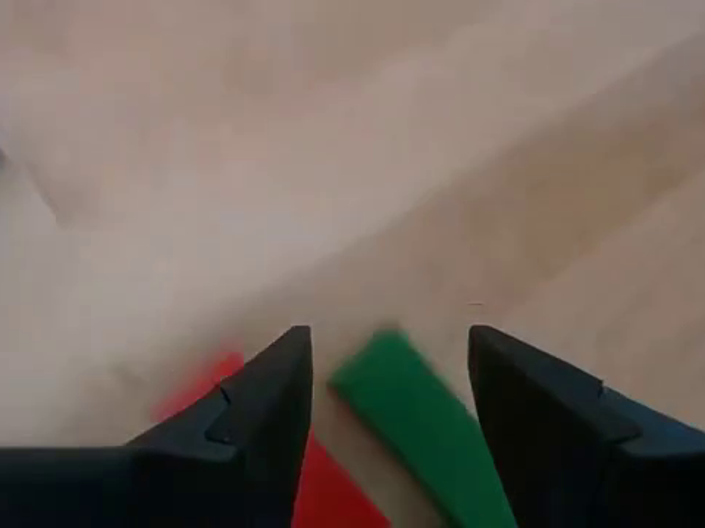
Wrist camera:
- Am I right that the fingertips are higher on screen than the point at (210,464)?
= yes
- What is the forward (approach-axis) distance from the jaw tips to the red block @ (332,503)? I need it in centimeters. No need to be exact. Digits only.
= 1
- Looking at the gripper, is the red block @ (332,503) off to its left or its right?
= left
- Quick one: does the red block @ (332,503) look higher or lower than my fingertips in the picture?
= lower
